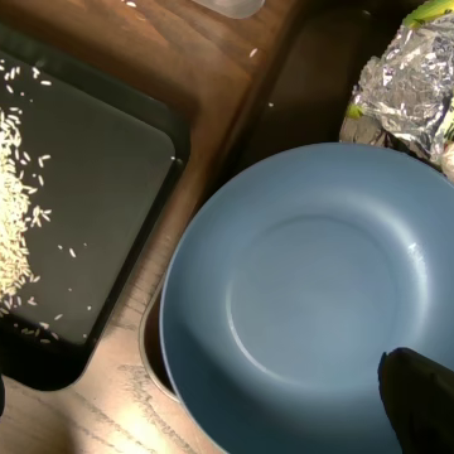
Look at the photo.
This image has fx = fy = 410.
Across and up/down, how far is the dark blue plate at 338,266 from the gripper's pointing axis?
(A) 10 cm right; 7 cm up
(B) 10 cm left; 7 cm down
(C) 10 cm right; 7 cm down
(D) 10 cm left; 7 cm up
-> C
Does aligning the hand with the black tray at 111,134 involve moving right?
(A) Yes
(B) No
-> B
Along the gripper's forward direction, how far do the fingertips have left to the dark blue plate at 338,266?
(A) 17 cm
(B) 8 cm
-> A
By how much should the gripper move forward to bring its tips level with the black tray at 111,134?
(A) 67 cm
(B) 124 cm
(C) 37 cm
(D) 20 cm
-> D
